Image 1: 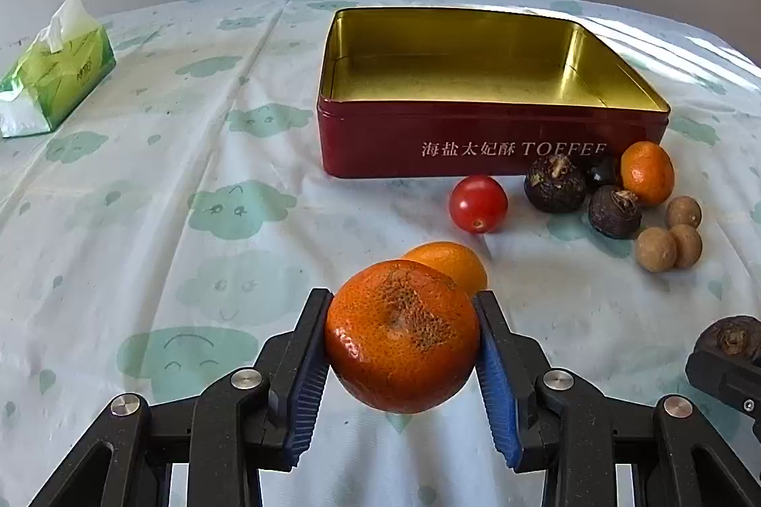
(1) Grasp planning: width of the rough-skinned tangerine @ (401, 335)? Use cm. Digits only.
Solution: 3.9
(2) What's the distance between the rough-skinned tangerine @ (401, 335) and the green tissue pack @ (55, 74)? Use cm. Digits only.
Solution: 40.7
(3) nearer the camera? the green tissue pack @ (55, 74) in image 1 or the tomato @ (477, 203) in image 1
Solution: tomato
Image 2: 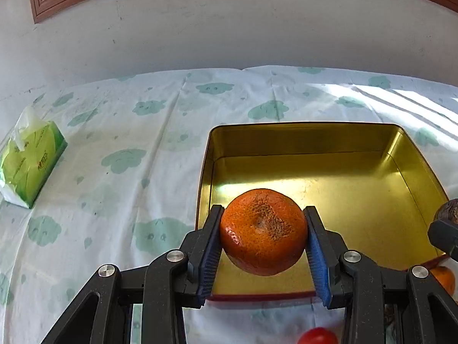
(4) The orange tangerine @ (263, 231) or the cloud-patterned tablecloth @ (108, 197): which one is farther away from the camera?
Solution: cloud-patterned tablecloth
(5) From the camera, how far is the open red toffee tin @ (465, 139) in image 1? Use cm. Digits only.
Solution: 23.5
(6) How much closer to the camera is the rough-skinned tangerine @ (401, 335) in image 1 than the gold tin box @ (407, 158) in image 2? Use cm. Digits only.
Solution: 15.4
